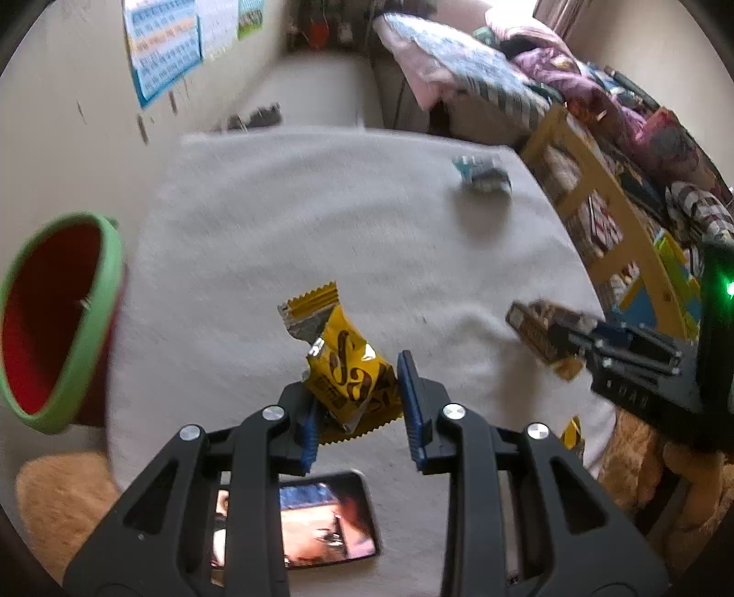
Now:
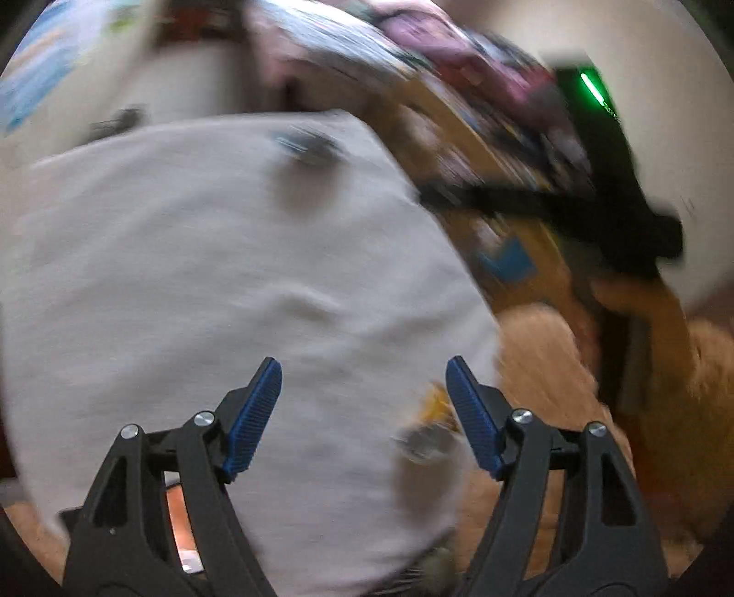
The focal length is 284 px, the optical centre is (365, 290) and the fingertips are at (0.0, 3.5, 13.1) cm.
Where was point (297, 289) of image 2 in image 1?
[478, 312]
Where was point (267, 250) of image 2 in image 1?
[449, 268]
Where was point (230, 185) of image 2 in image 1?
[411, 198]
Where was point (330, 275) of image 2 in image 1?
[503, 303]
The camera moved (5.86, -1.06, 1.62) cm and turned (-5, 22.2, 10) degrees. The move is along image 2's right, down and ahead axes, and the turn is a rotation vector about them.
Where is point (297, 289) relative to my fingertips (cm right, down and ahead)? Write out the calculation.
Match in image 1: (478, 312)
Lens distortion: too large to triangulate
Estimated depth ≈ 23.6 cm
Right of the camera ≈ -5.8 cm
Down from the camera ≈ 0.0 cm
From the fingertips = (right, down, depth) - fingertips = (-5.8, 0.0, 23.6) - (0.0, 3.5, 13.1) = (-5.8, -3.5, 10.5) cm
Between the fingers? no
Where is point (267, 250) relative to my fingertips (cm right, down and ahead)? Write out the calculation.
Match in image 1: (449, 268)
Lens distortion: too large to triangulate
Estimated depth ≈ 24.1 cm
Right of the camera ≈ -8.8 cm
Down from the camera ≈ -3.5 cm
From the fingertips = (right, down, depth) - fingertips = (-8.8, -3.5, 24.1) - (0.0, 3.5, 13.1) = (-8.8, -7.0, 11.0) cm
Between the fingers? no
